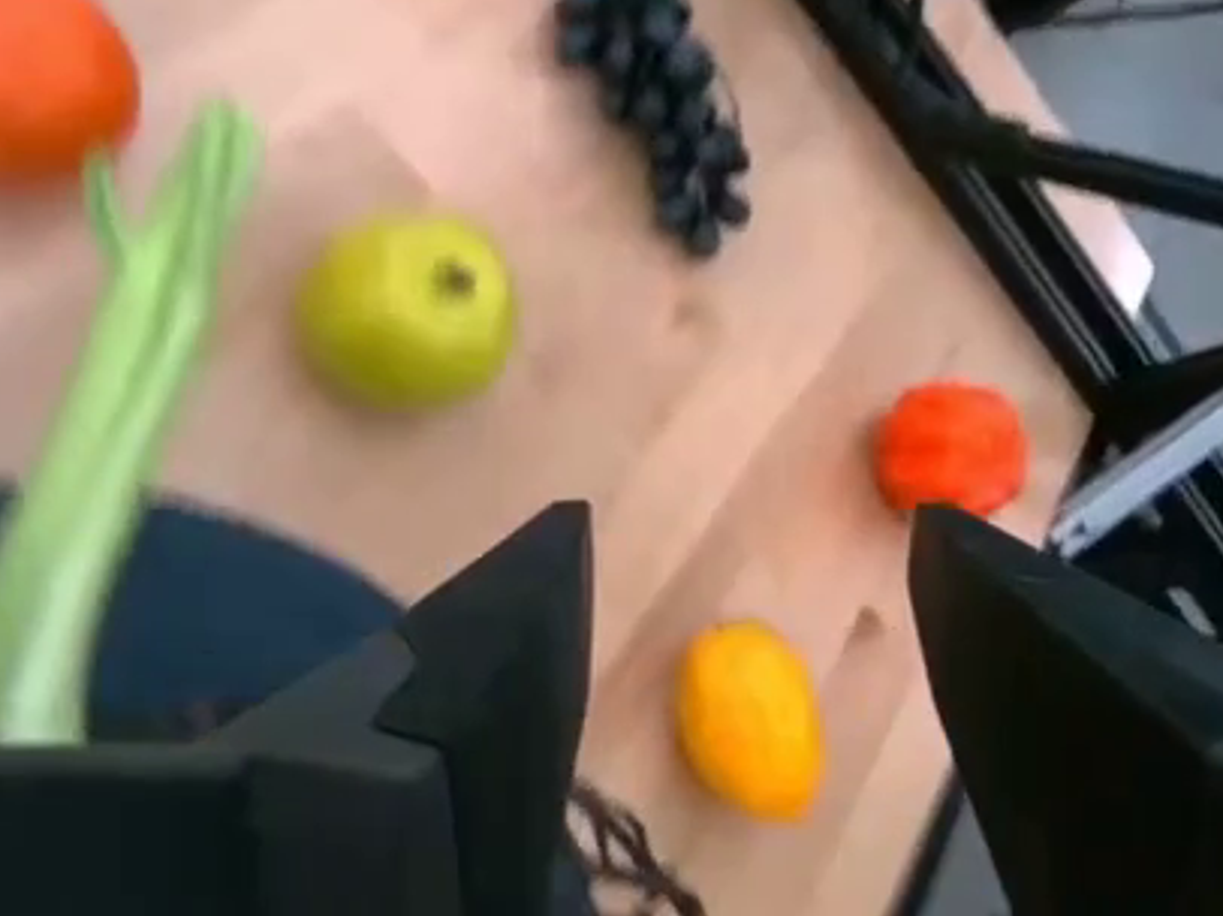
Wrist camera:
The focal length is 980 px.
<question>If this shot were displayed mirrored, like a selfie preview, is the yellow-green round fruit seen at [405, 302] on the left or right of the lemon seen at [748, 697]?</question>
<answer>right</answer>
<question>To switch this shot from landscape to portrait, suppose you rotate it a quarter turn to the right, clockwise. Would the lemon then sit above or below the yellow-green round fruit seen at [405, 302]?</question>
<answer>below</answer>
<question>Sweeping upward from the bottom border of the picture, would the lemon be reached after the yellow-green round fruit seen at [405, 302]?</question>
<answer>no</answer>
